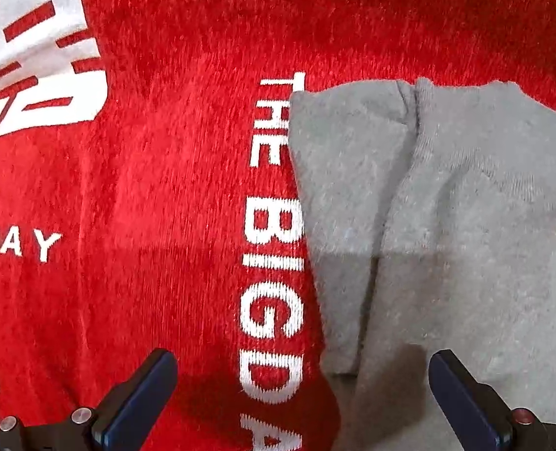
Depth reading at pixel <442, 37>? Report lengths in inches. 7.0
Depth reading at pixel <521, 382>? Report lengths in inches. 4.4
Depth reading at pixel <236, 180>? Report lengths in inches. 7.1
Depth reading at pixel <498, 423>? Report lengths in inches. 2.0
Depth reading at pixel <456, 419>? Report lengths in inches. 2.8
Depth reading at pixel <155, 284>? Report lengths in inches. 6.6
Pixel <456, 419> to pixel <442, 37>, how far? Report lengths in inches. 9.8
